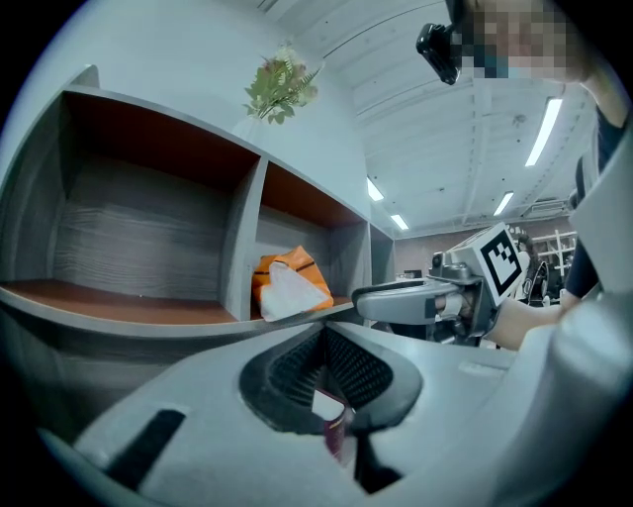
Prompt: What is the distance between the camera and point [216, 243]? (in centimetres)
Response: 23.6

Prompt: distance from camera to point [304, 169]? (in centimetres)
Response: 40.8

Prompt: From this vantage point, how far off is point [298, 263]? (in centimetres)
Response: 19.6

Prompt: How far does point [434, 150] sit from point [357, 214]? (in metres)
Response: 2.449

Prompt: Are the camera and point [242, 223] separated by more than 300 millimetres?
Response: no

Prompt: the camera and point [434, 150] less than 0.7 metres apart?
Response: no

